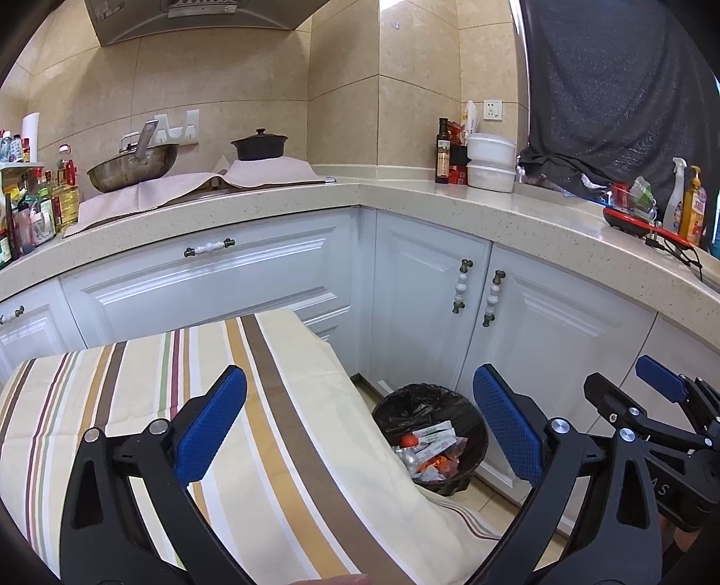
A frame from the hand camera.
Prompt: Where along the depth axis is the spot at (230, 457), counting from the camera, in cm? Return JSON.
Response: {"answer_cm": 24.3}

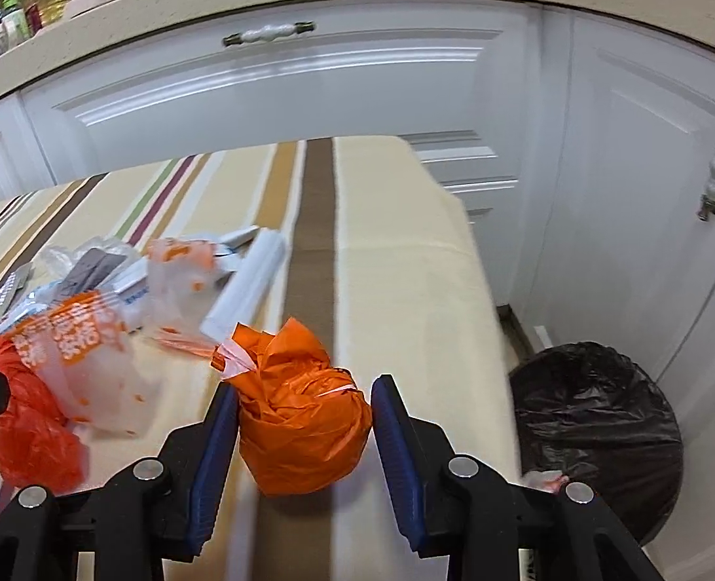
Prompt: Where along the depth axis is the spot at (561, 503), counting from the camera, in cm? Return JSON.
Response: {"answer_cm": 6.8}

